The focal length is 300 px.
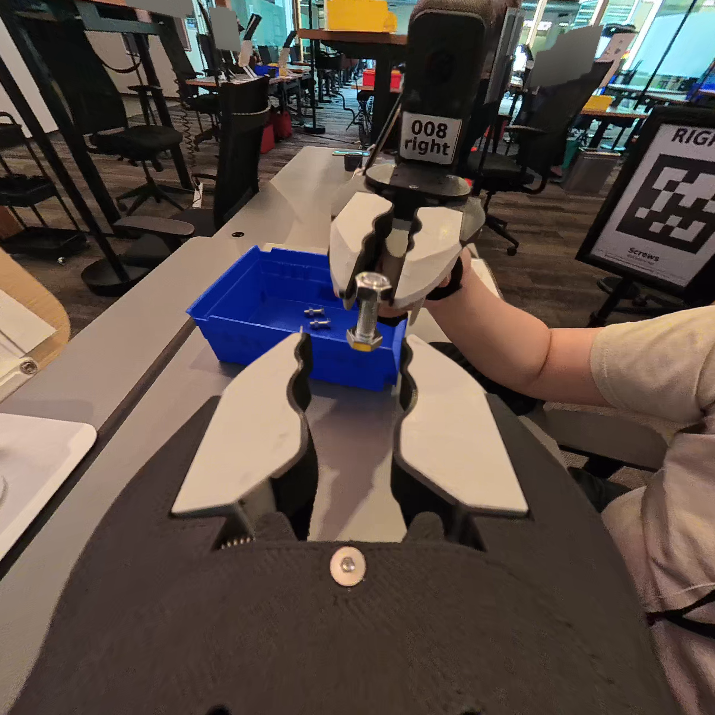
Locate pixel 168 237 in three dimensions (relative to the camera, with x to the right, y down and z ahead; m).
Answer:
(-0.640, -0.405, 1.016)

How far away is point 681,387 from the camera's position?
0.953ft

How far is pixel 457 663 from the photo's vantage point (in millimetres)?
40

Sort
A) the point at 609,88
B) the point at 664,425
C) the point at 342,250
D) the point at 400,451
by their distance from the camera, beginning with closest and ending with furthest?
the point at 400,451, the point at 342,250, the point at 664,425, the point at 609,88

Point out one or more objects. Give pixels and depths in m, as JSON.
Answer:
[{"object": "blue bin", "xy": [270, 301], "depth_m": 0.591}, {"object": "nut", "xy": [362, 343], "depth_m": 0.153}, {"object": "steel bolt", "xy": [365, 313], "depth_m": 0.145}]

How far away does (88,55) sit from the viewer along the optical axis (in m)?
2.020

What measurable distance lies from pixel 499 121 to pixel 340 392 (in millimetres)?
2357

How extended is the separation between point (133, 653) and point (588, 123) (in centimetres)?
572.6

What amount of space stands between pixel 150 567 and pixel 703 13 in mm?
7506

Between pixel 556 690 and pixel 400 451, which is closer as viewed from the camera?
pixel 556 690

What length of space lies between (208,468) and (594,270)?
2895 mm

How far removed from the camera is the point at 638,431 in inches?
22.05

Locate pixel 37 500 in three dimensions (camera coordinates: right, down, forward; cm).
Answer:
(-34.0, 15.2, 31.8)

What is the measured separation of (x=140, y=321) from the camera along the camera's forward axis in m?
0.536

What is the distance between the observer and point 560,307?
1.868 m

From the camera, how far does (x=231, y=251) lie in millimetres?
734

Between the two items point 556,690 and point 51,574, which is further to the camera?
point 51,574

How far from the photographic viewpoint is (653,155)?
591 millimetres
